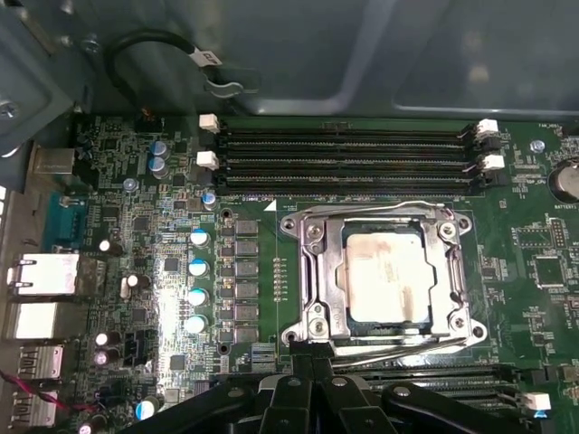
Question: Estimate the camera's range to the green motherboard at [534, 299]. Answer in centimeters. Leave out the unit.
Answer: 18.7

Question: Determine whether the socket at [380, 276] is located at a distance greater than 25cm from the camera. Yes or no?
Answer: no

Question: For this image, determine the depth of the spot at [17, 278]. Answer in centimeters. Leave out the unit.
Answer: 14.4

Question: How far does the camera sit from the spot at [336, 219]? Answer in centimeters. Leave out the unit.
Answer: 18.5

